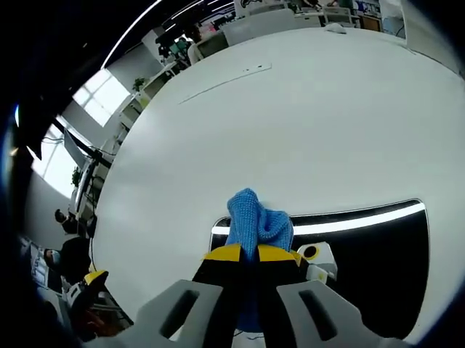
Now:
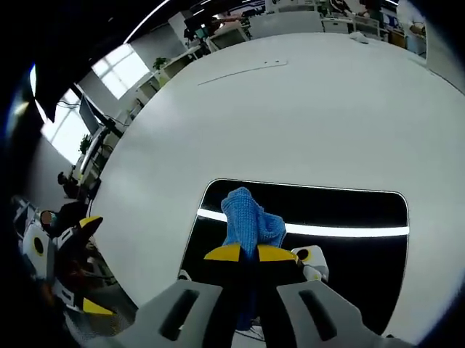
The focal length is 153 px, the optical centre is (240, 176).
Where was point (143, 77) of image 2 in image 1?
[124, 100]
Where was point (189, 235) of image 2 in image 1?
hidden
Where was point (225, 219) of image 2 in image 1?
hidden
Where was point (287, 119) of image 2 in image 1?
[288, 130]
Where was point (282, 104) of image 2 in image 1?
[278, 113]
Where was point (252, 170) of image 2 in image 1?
hidden
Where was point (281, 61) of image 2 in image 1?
[264, 66]
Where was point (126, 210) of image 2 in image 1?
[128, 250]
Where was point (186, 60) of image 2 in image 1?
[164, 78]
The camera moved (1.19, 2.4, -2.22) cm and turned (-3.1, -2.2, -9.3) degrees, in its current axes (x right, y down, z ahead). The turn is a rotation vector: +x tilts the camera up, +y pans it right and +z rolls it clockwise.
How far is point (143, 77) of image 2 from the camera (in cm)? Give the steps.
Match in image 1: (124, 100)
Lens distortion: too large to triangulate
Depth ≈ 347.1 cm
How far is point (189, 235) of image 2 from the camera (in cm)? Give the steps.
Match in image 1: hidden, so can't triangulate
Depth ≈ 16.5 cm
